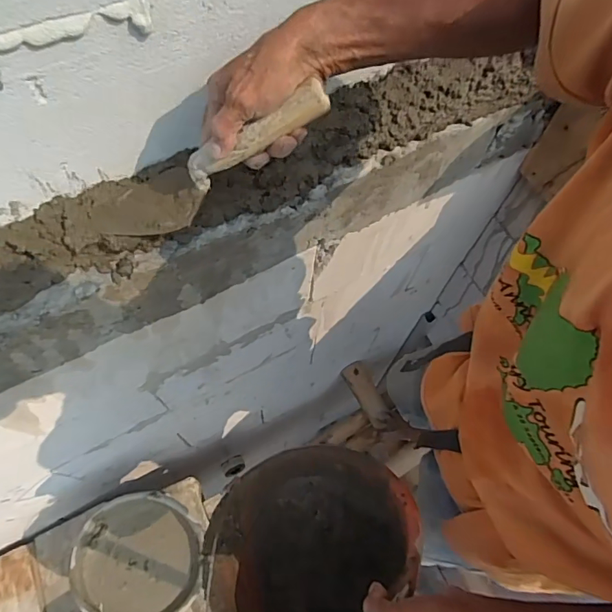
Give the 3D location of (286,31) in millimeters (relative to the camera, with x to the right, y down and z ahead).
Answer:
(-15, -222, 371)

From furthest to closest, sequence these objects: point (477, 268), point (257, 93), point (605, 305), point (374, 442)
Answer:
point (374, 442) > point (477, 268) > point (257, 93) > point (605, 305)

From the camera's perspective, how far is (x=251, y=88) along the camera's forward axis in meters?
0.372

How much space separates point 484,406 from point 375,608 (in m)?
0.214

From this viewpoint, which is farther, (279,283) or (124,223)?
(279,283)

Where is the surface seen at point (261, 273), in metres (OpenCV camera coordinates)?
(-0.065, -0.047, 0.673)

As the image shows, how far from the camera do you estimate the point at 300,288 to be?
2.587ft

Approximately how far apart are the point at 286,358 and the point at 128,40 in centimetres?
78.3

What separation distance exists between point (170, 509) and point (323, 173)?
0.824 meters

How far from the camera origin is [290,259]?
2.210ft

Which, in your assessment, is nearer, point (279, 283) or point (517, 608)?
point (517, 608)

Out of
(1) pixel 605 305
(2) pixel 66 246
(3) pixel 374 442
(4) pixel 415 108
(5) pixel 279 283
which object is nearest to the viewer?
(1) pixel 605 305

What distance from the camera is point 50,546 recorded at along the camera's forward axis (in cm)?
120.7

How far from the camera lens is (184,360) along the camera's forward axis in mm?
791

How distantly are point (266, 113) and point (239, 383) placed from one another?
0.782 m

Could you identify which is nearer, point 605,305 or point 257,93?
point 605,305

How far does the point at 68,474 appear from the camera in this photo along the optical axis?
996 millimetres

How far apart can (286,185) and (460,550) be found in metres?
0.460

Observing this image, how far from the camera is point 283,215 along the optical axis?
56.9 cm

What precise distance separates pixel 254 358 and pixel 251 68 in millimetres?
684

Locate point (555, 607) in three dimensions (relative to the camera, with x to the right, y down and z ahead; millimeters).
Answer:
(214, 259, 394)

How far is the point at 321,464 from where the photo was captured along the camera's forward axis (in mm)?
627

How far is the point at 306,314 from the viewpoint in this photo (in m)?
0.908
